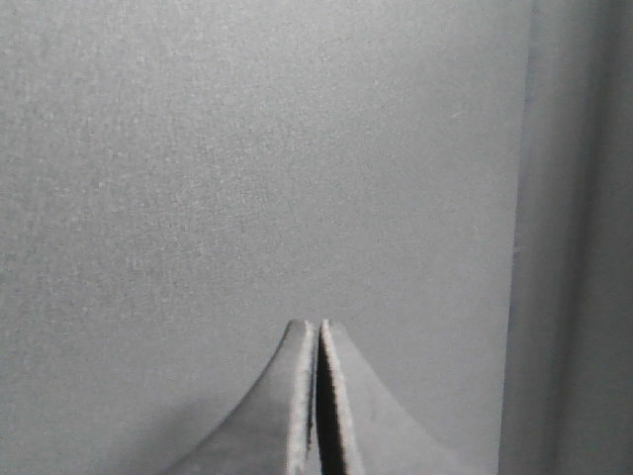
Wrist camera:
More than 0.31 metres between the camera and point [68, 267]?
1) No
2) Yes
1
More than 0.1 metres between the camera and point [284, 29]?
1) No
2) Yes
2
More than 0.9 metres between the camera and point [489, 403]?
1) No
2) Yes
1
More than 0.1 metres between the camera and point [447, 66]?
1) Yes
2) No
1
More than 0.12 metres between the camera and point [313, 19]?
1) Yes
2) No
1
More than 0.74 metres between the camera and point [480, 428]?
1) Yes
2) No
2
